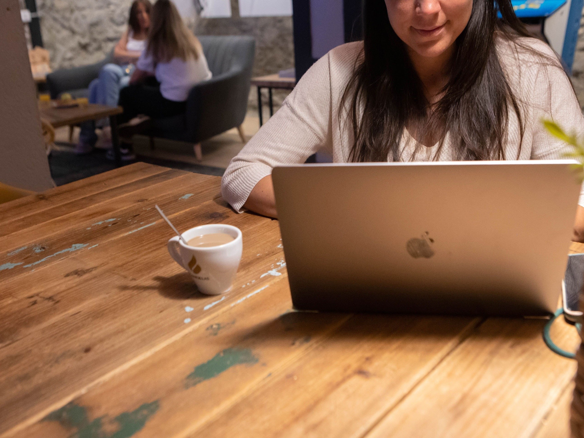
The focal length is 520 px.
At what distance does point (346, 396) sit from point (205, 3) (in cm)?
613

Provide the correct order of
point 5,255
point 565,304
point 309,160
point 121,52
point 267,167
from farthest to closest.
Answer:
point 121,52, point 309,160, point 267,167, point 5,255, point 565,304

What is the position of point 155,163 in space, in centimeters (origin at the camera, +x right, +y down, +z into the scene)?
(-114, -46, 433)

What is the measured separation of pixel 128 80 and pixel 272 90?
1.54m

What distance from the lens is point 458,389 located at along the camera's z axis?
53 cm

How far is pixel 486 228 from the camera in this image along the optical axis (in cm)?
55

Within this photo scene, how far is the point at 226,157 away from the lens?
4291mm

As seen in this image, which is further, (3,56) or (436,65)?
(3,56)

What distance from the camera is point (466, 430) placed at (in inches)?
18.9

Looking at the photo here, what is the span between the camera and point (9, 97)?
2161 millimetres

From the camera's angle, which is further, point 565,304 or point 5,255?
point 5,255

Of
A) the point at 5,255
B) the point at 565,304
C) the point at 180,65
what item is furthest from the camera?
the point at 180,65

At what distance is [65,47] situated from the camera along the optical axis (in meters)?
6.17

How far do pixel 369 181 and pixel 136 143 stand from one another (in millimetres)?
4785

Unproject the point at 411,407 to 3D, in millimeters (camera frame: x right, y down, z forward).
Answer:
(117, 185, 511)

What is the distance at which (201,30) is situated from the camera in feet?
20.1

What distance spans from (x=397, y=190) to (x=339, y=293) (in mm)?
168

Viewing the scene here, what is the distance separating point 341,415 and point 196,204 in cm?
67

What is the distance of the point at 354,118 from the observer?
48.1 inches

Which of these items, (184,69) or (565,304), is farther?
(184,69)

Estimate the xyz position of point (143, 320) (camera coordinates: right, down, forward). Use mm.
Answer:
(-193, 132, 679)

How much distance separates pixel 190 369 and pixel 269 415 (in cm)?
12

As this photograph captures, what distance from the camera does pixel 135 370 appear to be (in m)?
0.59
